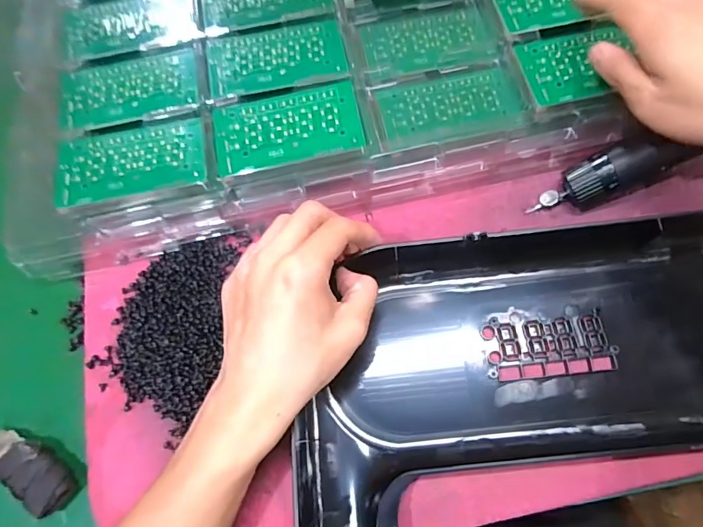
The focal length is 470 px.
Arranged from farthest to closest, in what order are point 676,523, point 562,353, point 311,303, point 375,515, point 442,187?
point 676,523 > point 442,187 > point 562,353 > point 375,515 > point 311,303

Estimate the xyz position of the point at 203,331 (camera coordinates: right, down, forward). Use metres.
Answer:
(-0.102, 0.048, 0.332)

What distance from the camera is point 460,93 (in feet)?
1.196

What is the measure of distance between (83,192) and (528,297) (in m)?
0.321

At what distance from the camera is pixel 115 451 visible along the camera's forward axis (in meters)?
0.317

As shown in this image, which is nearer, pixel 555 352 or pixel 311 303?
pixel 311 303

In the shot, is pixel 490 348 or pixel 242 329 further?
pixel 490 348

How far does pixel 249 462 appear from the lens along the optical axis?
25.0cm

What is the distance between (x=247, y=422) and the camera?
25.0cm

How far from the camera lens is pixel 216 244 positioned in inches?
14.35

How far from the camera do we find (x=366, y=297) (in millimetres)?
283

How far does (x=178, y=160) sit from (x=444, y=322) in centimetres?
22.2

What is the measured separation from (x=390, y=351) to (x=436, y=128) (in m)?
0.170

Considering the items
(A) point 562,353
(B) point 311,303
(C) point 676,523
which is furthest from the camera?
(C) point 676,523

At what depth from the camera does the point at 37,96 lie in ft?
1.310

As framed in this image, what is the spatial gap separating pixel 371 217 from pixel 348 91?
94mm

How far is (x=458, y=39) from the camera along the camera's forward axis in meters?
0.386

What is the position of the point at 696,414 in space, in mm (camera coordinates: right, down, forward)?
(224, 98, 286)

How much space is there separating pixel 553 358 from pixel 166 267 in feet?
0.939

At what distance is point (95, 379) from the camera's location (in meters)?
0.338

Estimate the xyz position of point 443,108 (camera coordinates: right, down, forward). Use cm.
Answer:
(7.2, -11.8, 36.0)

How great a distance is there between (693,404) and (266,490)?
28.5 cm

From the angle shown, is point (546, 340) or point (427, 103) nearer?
point (546, 340)
